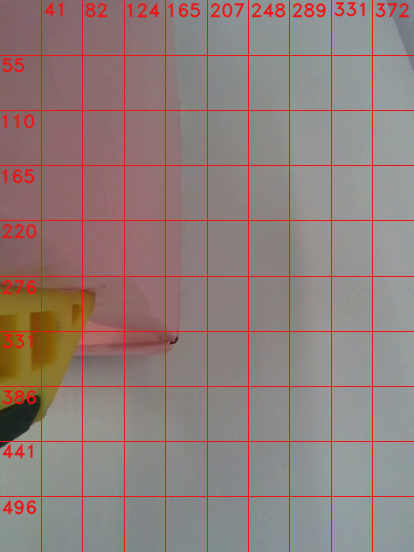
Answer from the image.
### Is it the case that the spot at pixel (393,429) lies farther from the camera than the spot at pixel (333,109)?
no

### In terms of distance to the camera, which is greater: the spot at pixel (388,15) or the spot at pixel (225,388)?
spot at pixel (388,15)

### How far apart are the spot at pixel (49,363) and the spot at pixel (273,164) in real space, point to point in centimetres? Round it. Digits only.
27

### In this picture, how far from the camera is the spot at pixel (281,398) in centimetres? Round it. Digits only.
22

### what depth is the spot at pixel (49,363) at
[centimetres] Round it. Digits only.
7

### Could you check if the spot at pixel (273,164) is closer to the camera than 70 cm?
yes

